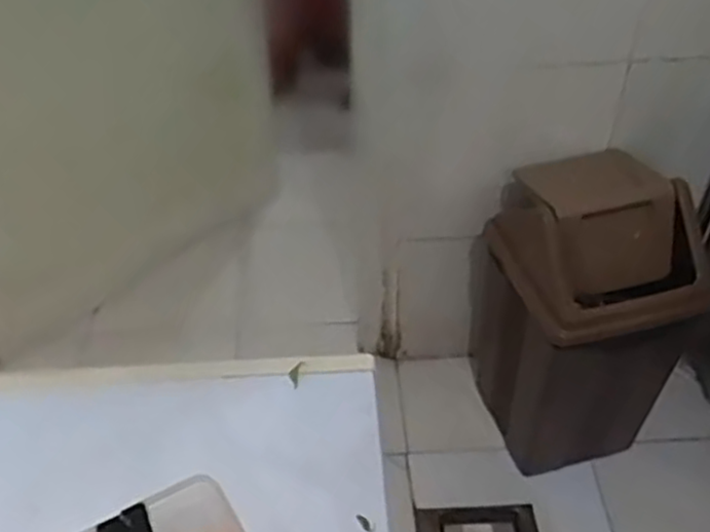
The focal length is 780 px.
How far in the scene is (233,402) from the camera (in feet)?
2.37

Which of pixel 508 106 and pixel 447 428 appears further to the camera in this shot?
pixel 447 428

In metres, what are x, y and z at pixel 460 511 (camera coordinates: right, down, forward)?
(0.218, 0.507, 1.610)

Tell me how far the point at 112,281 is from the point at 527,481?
1.36 metres

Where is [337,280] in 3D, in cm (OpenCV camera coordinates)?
(-4.3, 3.6, 189.6)

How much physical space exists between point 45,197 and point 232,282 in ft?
2.11

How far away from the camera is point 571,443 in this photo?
62.32 inches

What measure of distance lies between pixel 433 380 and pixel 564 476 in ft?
1.27

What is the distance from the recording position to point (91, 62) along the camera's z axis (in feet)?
6.97

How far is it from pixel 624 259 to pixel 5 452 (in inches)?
41.93

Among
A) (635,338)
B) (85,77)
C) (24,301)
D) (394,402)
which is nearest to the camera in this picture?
(635,338)

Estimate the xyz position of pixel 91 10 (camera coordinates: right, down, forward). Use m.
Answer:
(-0.709, -0.688, 2.072)

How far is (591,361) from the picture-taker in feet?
4.49

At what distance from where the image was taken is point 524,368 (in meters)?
1.41

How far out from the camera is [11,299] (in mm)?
2463

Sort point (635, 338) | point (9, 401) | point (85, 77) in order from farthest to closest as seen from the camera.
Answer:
point (85, 77), point (635, 338), point (9, 401)

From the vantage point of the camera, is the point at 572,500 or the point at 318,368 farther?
the point at 572,500

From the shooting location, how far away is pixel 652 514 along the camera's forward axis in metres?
1.57

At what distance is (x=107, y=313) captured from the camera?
90.61 inches

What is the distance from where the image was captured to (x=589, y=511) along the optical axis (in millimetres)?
1664

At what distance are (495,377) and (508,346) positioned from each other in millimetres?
87

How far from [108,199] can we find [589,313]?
5.199ft

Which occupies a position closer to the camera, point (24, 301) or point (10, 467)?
point (10, 467)
